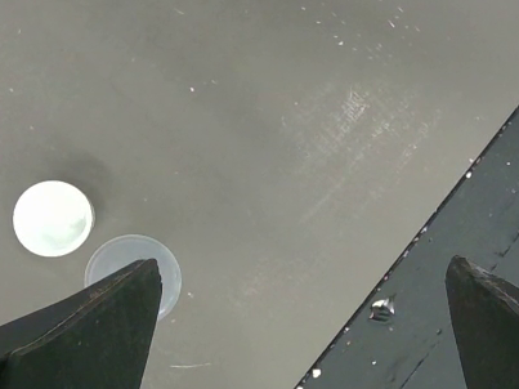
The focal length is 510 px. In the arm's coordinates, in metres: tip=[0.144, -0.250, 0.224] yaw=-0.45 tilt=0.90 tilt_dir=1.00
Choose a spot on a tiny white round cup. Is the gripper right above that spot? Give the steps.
Tiny white round cup: pixel (52, 213)
Spot straight below the gripper: (257, 240)
Error right in the picture ≈ -0.128 m
Error up in the picture ≈ 0.018 m
Picture right, in the arm's axes = (cos(yaw), sin(yaw)) = (cos(-0.45), sin(-0.45)) = (0.900, -0.435)
Picture up, in the arm's axes = (-sin(yaw), cos(yaw)) = (0.435, 0.900)
Move = error right × picture right + error up × picture up = -0.128 × (0.900, -0.435) + 0.018 × (0.435, 0.900) = (-0.107, 0.072) m
New position = tip + move = (0.144, -0.250) + (-0.107, 0.072) = (0.037, -0.178) m
Length of the move = √((-0.107)² + 0.072²) = 0.129 m
Lined up (within 0.02 m)? 0.129 ≥ 0.02, so no
